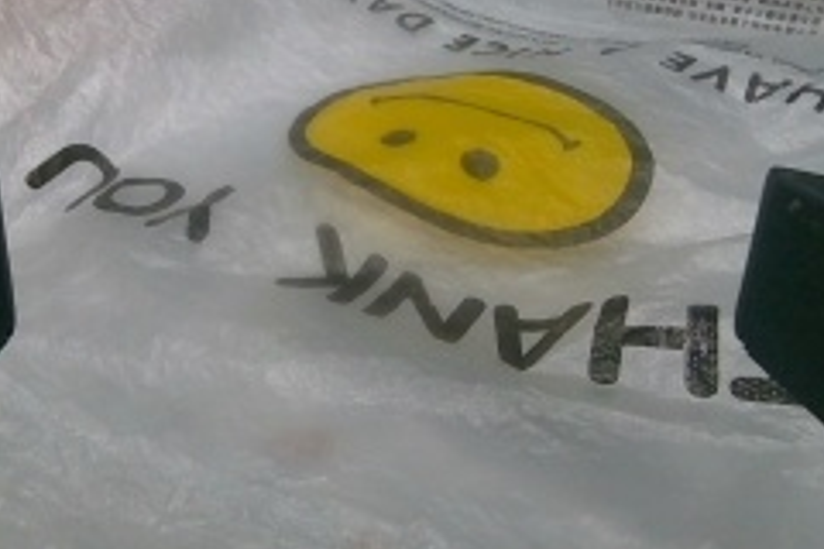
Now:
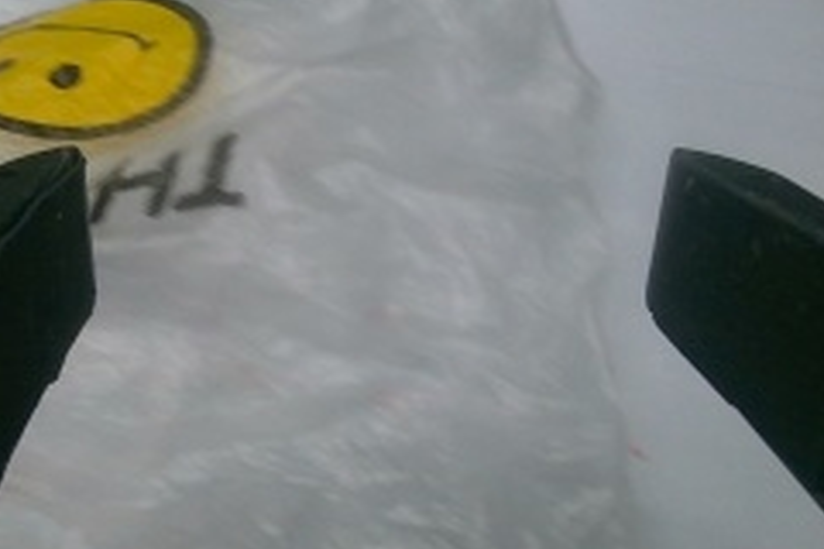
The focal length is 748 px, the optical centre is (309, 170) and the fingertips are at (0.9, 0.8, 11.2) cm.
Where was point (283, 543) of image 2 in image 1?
out of view
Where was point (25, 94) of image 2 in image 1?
[436, 178]
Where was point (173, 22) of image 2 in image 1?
[593, 120]
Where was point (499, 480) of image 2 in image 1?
out of view
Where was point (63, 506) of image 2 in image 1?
out of view
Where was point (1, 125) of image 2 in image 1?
[414, 210]
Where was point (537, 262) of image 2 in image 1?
out of view
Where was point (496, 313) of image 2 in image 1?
out of view
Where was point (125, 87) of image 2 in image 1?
[551, 191]
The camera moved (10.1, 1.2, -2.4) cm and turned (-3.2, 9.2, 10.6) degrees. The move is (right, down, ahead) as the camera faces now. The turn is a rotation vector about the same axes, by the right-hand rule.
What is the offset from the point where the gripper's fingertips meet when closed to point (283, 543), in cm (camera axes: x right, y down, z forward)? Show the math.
In image 1: out of view, so can't triangulate
Depth ≈ 14.9 cm
Right of the camera = (x − centre x) × depth ÷ focal length = (283 − 309) × 14.9 ÷ 748 = -0.5 cm
Down from the camera = (y − centre y) × depth ÷ focal length = (543 − 170) × 14.9 ÷ 748 = 7.4 cm
Offset = (right, down, depth) − fingertips = (-0.5, 7.4, 14.9) − (0.9, 0.8, 11.2) = (-1.4, 6.6, 3.7) cm
Is that point where the fingertips would close? no
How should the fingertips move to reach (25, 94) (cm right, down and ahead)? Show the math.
In image 1: (436, 178)
Lens distortion: small
Corrected for the turn = (436, 178) rotated by (3.2, -9.2, -10.6) degrees = (311, 124)
Disparity in x = 311 − 25 = 286 px
Pixels from centre = 311 − 309 = 2 px
Depth = (focal length × move right − pixels from centre × move ahead) ÷ disparity = (748 × 10.1 − 2 × (-2.4)) ÷ 286 = (7554.8 − (-4.8)) ÷ 286 = 7559.6 ÷ 286 = 26.4 cm
Right of the camera = (x − centre x) × depth ÷ focal length = (25 − 309) × 26.4 ÷ 748 = -10.0 cm
Down from the camera = (y − centre y) × depth ÷ focal length = (94 − 170) × 26.4 ÷ 748 = -2.7 cm
Offset = (right, down, depth) − fingertips = (-10.0, -2.7, 26.4) − (0.9, 0.8, 11.2) = (-10.9, -3.5, 15.2) cm
Is that point where the fingertips would close? no
